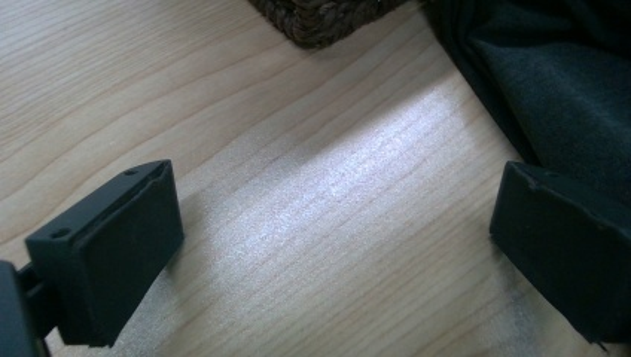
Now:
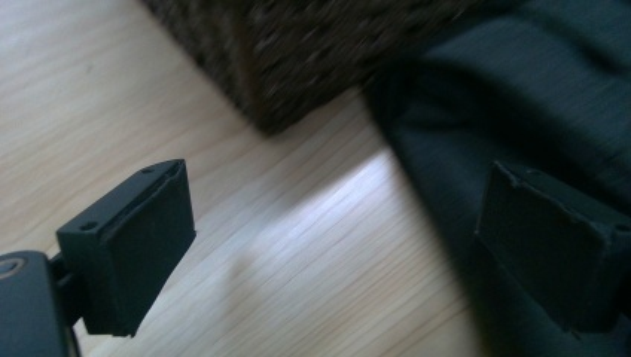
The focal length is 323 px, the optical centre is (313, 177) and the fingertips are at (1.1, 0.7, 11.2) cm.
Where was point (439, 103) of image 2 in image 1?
[534, 6]
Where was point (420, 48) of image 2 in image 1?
out of view
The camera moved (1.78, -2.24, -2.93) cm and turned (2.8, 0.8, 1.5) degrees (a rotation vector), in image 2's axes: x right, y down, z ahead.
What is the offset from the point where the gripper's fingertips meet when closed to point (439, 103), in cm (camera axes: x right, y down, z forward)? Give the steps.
Same point in image 1: (534, 6)
Lens distortion: small
With the camera's turn undone = (534, 6) rotated by (-2.8, -0.8, -1.5) degrees = (518, 22)
Disparity in y = 22 − 103 = -81 px
Pixels from centre = 22 − 177 = -155 px
Depth = (focal length × move down − pixels from centre × move ahead) / disparity = (323 × (-2.24) − (-155) × (-2.93)) / (-81) = (-723.52 − 454.15) / (-81) = -1177.67 / (-81) = 14.5 cm
Right of the camera = (x − centre x) × depth / focal length = (439 − 313) × 14.5 / 323 = 5.7 cm
Down from the camera = (y − centre y) × depth / focal length = (103 − 177) × 14.5 / 323 = -3.3 cm
From the fingertips = (right, down, depth) − fingertips = (5.7, -3.3, 14.5) − (1.1, 0.7, 11.2) = (4.6, -4.0, 3.3) cm
Would closing now pinch that exact spot? no
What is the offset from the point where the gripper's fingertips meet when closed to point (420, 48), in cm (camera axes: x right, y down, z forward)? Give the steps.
Same point in image 1: out of view, so can't triangulate
Depth by eye ≈ 14.4 cm
Right of the camera = (x − centre x) × depth / focal length = (420 − 313) × 14.4 / 323 = 4.8 cm
Down from the camera = (y − centre y) × depth / focal length = (48 − 177) × 14.4 / 323 = -5.8 cm
From the fingertips = (right, down, depth) − fingertips = (4.8, -5.8, 14.4) − (1.1, 0.7, 11.2) = (3.7, -6.5, 3.2) cm
Would closing now pinch that exact spot? no
